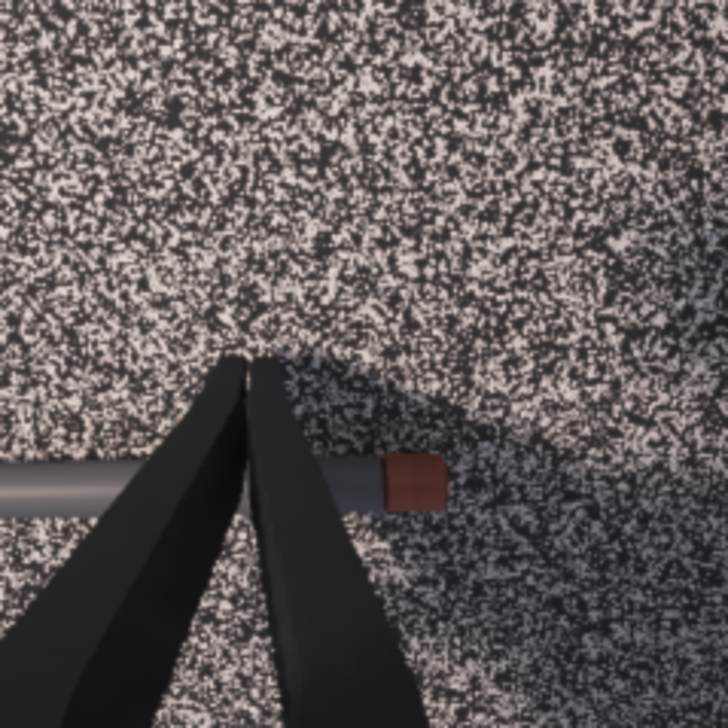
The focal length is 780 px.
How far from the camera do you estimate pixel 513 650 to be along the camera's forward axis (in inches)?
7.18

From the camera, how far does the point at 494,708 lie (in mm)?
188

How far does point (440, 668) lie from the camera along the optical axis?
183mm

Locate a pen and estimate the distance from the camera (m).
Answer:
(102,482), 0.149 m

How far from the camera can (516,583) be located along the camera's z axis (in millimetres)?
176
